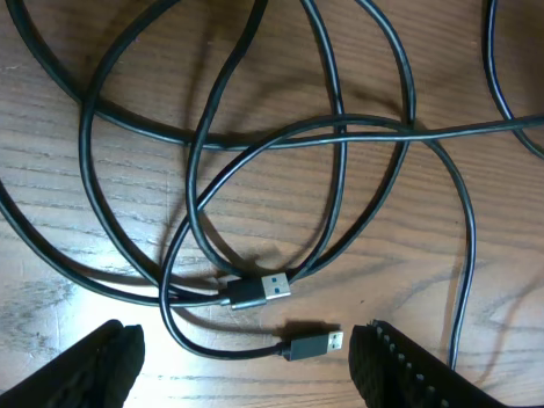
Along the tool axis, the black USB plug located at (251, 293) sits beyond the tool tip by 8 cm.
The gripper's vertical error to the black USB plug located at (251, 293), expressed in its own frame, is 5 cm down.
